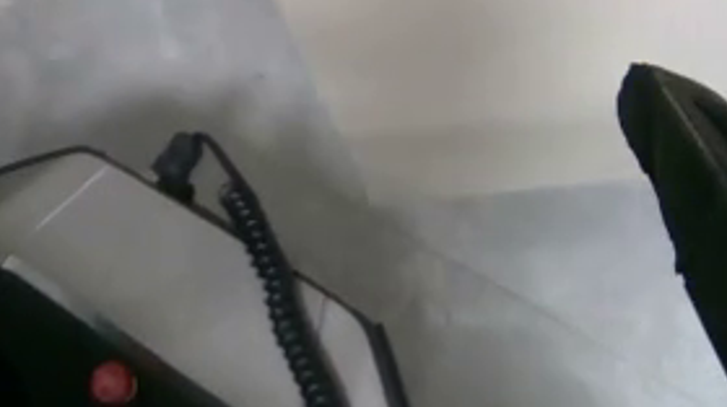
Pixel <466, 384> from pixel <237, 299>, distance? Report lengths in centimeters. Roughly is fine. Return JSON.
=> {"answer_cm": 27}
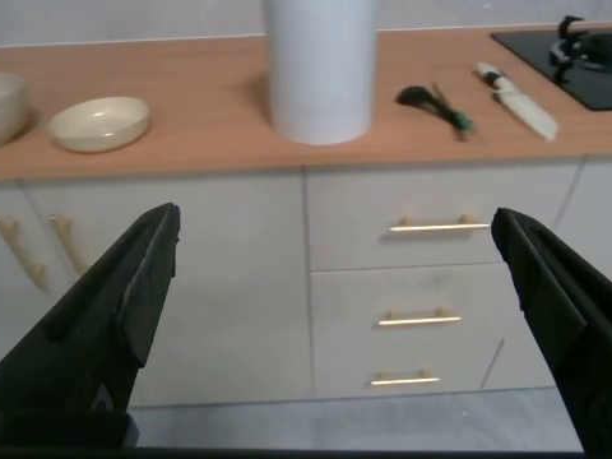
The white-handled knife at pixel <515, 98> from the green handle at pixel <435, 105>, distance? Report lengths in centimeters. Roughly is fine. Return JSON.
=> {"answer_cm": 13}
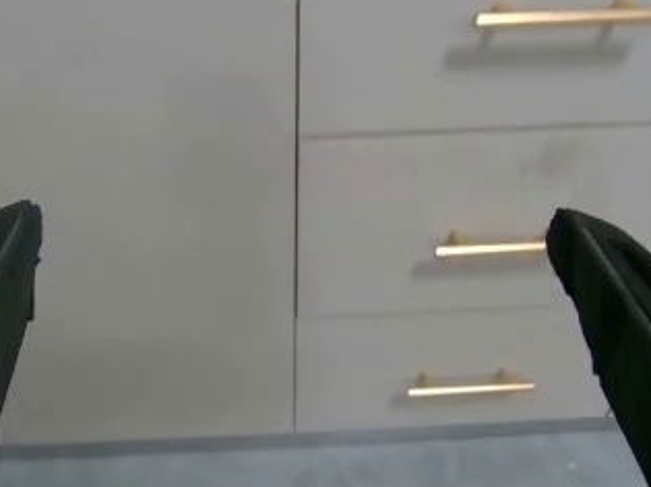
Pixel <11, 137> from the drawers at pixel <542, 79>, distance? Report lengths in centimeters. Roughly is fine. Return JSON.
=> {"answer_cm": 42}
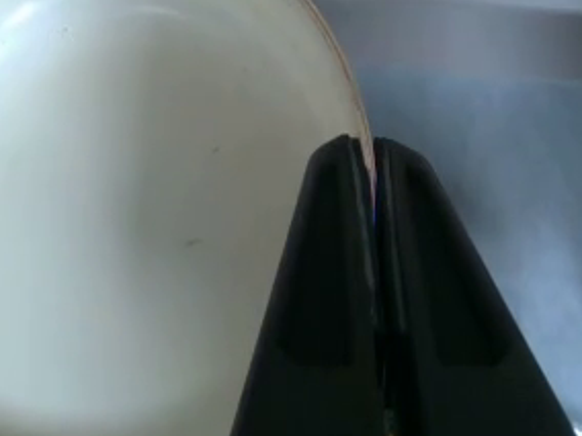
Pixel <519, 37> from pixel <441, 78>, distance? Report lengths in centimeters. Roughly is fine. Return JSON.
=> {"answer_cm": 13}
